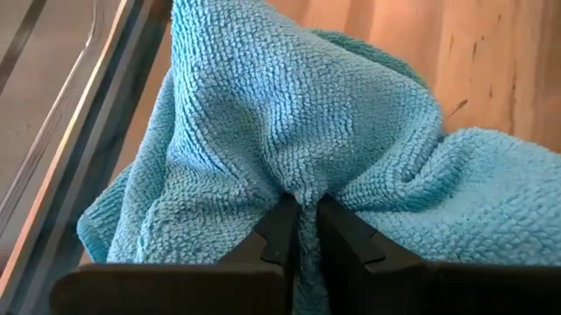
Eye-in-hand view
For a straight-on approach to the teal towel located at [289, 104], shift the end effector 8mm to the left and 41mm up.
